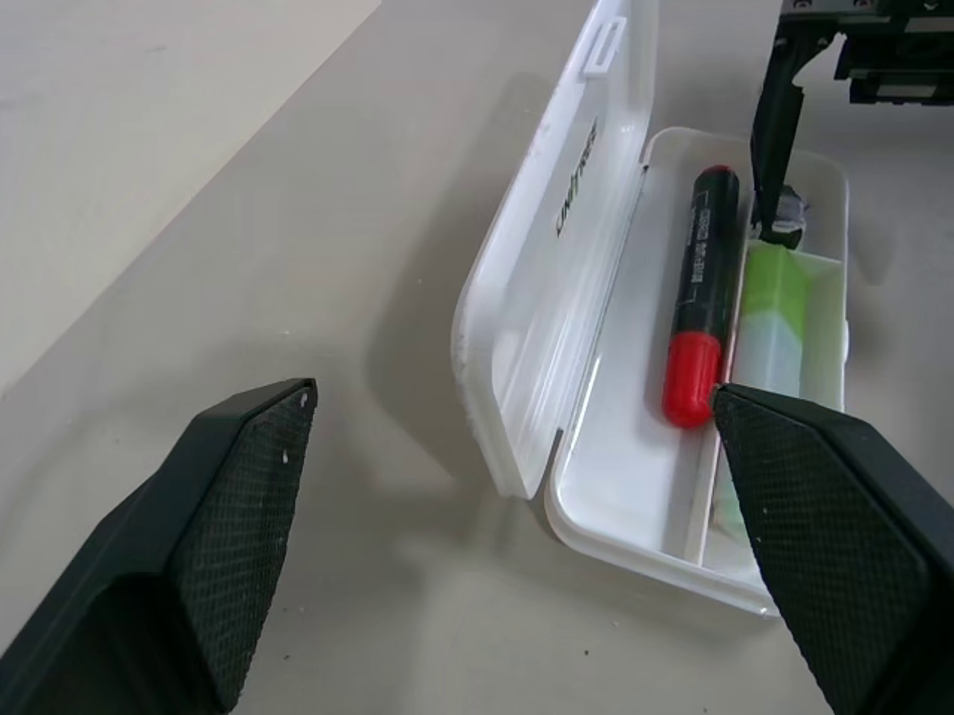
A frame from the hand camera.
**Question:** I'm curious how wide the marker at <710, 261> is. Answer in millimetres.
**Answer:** 19

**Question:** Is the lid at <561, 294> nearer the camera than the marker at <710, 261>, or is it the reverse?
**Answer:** lid

